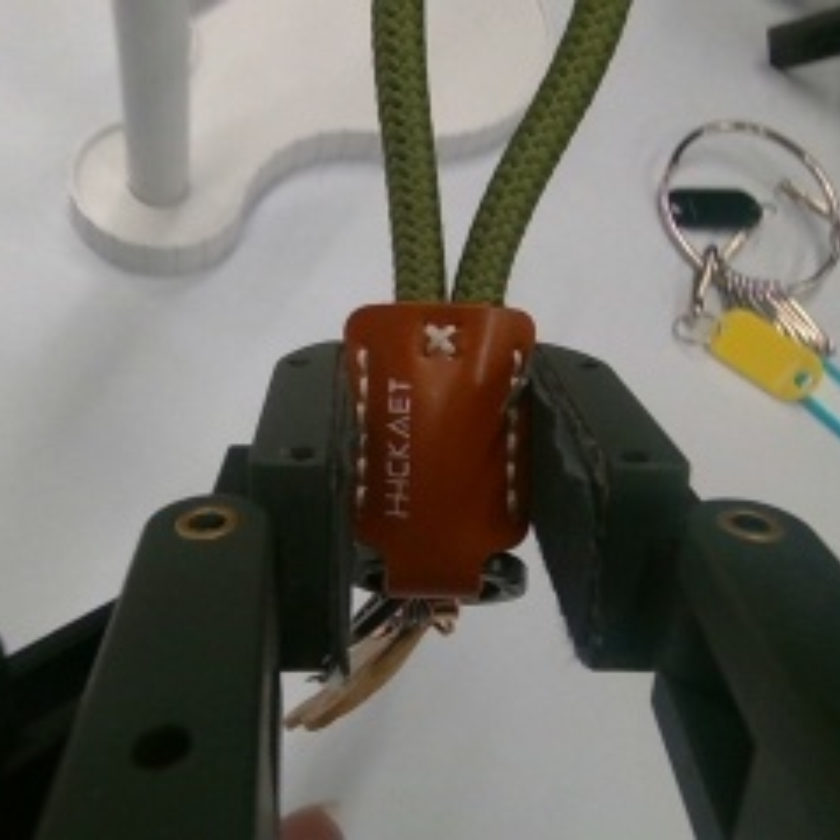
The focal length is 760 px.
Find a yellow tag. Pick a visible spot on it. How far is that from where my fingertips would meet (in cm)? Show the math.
Where the fingertips would meet: pixel (422, 387), depth ≈ 10.8 cm
Yellow tag: pixel (771, 358), depth ≈ 30.0 cm
Forward = object depth − fingertip depth = 30.0 − 10.8 = 19.2 cm
Right of the fingertips ≈ 14.7 cm
Down from the fingertips ≈ -2.0 cm
Straight-line distance = √(forward² + right² + down²) = √(19.2² + 14.7² + (-2.0)²) = 24.3 cm
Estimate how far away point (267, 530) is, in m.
0.075
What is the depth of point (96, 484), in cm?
22.5
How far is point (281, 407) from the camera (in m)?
0.091
